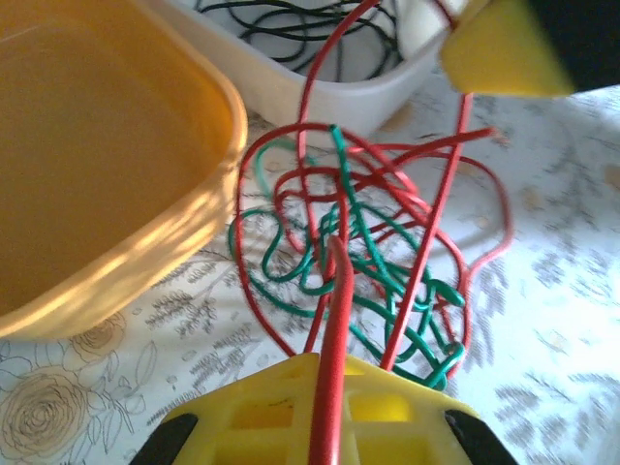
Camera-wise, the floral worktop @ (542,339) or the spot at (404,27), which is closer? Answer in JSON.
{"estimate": "floral worktop @ (542,339)"}
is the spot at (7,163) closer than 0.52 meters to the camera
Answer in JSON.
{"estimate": true}
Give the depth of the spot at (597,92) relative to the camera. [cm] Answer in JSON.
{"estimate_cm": 28}
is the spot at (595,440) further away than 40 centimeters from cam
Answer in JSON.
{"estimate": false}
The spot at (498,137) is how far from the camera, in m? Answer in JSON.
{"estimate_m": 0.25}
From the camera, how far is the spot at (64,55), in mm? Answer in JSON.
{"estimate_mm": 261}
